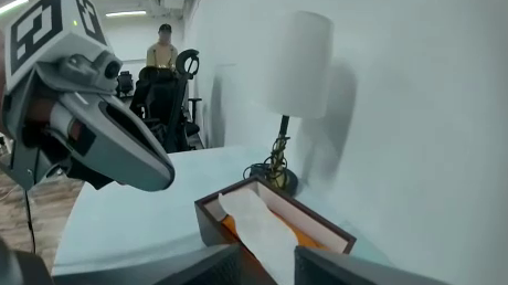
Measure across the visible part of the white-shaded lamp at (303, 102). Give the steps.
Real span ≈ 11.6 cm
Endpoints: (263, 97), (326, 106)
Span in the image = √((326 − 263)² + (106 − 97)²) = 64 px
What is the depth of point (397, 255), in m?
0.252
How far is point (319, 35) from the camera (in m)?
0.223
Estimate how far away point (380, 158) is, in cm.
28.2
